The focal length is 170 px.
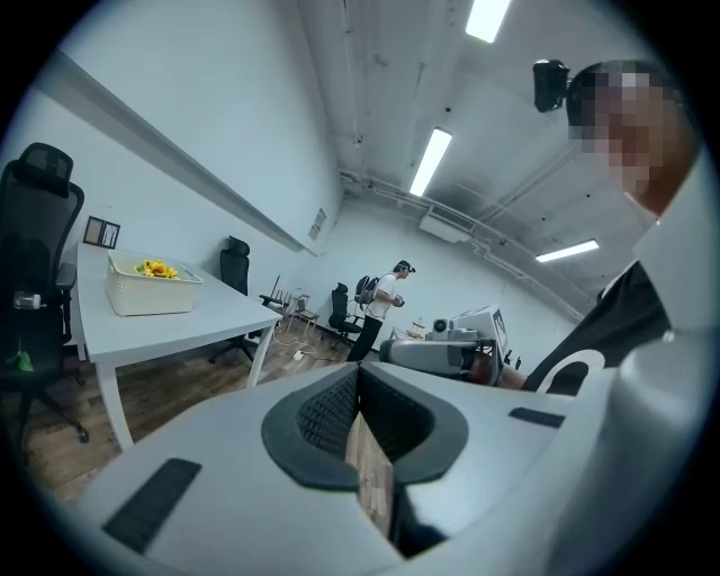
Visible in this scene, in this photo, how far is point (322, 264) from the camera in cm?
353.7

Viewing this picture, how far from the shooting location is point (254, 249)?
1.861 meters

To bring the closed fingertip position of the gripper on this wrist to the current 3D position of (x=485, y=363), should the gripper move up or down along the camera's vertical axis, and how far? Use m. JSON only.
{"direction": "down", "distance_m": 0.041}

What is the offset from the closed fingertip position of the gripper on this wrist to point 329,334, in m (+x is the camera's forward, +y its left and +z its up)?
(3.208, 0.577, -0.952)

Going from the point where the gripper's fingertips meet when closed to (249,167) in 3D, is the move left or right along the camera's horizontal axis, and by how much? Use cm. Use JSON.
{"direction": "left", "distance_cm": 93.3}

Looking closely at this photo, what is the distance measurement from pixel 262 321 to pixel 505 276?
4.825 m

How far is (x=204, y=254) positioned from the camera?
1.206 metres

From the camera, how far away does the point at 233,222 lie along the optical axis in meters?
1.394

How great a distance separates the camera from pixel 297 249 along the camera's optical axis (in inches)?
112.74

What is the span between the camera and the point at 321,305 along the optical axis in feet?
11.395

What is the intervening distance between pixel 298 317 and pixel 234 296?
2.247 metres

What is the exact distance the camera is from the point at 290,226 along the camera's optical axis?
7.124 ft

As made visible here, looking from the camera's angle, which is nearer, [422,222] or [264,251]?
[264,251]

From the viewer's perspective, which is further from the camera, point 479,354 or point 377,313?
point 377,313

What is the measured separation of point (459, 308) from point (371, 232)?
2.533m

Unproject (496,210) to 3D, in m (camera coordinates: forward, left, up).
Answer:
(2.341, -2.455, 1.309)

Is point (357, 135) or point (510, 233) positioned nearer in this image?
point (357, 135)

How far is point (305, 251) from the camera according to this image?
10.458 feet

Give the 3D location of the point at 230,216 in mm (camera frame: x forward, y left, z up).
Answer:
(1327, 1212, 655)

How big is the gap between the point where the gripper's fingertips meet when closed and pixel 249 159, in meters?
1.742

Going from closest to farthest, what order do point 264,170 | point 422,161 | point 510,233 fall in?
point 264,170 → point 422,161 → point 510,233

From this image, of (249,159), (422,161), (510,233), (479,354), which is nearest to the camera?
(479,354)

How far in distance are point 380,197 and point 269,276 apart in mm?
2742

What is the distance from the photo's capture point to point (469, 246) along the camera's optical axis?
3.408m

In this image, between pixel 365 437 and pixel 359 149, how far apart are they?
3346 millimetres

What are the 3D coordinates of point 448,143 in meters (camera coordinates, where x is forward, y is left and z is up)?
(1.285, -0.918, 1.432)

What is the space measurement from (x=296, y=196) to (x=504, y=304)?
4.773 meters
